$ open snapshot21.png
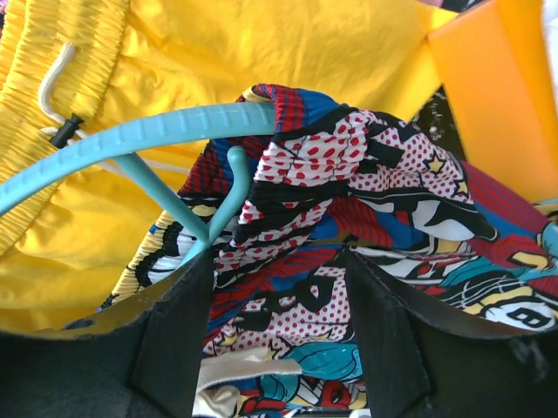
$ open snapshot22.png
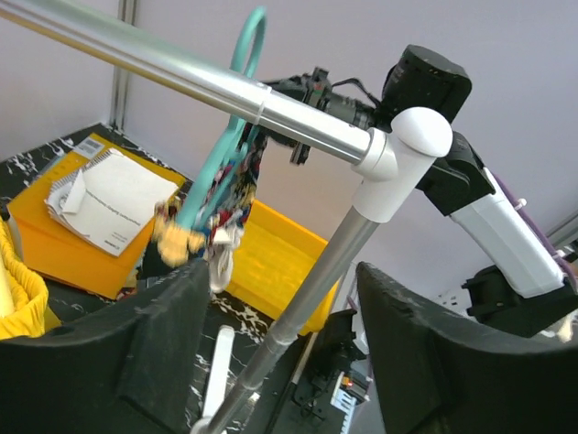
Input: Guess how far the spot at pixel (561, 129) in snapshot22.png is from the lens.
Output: 624 mm
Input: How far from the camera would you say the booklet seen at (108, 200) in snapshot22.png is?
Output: 756 mm
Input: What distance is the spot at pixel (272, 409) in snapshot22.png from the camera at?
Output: 616 mm
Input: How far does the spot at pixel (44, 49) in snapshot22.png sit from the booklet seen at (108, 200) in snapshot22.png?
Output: 310 mm
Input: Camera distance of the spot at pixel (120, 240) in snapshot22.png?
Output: 709 mm
